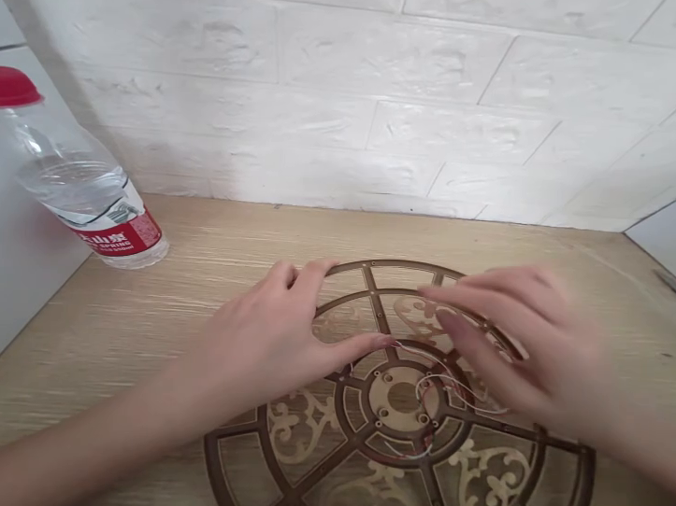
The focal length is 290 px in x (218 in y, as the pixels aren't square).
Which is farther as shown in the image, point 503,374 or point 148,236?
point 148,236

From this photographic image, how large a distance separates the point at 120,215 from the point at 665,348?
0.54 meters

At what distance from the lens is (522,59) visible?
0.831ft

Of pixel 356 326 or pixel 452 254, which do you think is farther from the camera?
pixel 452 254

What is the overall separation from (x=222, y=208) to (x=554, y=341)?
1.323ft

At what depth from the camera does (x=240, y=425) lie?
0.20 m

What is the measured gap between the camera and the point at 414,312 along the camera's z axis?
241 mm

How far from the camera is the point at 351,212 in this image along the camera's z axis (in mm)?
433

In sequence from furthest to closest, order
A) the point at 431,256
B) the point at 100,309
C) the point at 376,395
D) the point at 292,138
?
the point at 431,256 → the point at 292,138 → the point at 100,309 → the point at 376,395

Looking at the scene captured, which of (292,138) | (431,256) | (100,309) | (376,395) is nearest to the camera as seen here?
(376,395)

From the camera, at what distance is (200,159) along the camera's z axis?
363 mm

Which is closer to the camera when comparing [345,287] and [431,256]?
[345,287]

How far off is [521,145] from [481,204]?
11.9 cm

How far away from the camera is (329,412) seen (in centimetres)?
20.7

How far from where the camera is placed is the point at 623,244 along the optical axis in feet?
1.46

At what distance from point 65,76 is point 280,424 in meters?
0.44

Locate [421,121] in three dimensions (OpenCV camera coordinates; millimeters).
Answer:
(92, -191, 308)

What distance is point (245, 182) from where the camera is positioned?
1.311 ft

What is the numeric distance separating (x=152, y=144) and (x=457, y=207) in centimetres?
42.3

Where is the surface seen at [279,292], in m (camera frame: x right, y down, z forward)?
(-0.040, 0.034, 0.203)

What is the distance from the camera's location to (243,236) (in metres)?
0.38

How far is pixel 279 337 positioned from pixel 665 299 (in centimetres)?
46.4

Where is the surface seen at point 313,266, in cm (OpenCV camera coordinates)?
(-1.8, 1.2, 22.0)
